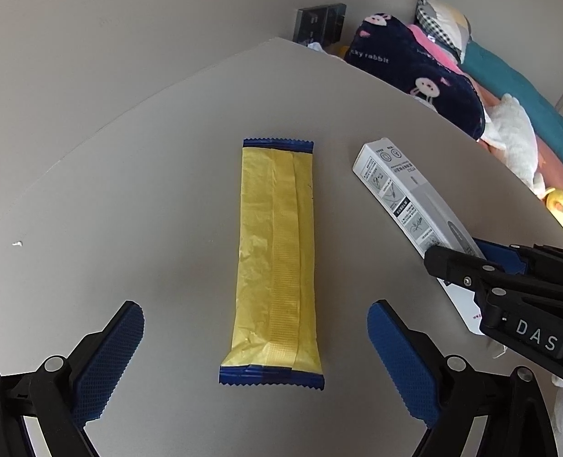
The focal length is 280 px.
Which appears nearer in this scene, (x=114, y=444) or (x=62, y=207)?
(x=114, y=444)

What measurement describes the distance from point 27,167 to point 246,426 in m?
0.220

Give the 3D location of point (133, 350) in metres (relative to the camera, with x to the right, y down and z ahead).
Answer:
(-0.056, 0.047, 0.089)

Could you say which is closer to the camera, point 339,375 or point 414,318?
point 339,375

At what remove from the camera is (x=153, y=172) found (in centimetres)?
17.1

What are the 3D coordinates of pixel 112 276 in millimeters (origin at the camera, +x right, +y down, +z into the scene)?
(-91, 26, 131)

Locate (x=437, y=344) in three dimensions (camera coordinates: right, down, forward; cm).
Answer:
(9.6, 6.8, 14.0)

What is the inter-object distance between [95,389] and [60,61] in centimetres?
19.4

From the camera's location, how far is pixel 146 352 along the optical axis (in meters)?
0.115

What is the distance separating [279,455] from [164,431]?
5.5 centimetres

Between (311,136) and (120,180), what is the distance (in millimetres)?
145

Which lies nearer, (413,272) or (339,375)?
(339,375)

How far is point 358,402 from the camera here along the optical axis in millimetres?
119

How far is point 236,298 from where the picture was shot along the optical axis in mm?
127

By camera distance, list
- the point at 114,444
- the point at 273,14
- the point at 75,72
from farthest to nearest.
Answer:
the point at 273,14 > the point at 75,72 > the point at 114,444

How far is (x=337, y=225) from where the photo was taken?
0.561 feet

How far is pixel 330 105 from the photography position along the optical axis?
240 mm

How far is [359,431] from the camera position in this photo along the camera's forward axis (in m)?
0.110

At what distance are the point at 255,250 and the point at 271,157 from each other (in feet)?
0.223

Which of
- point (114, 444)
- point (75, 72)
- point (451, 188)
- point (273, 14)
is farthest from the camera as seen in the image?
point (273, 14)

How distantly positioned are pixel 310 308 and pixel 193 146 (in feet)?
0.450

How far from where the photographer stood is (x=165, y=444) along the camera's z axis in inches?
3.66

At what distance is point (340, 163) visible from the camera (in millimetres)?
200
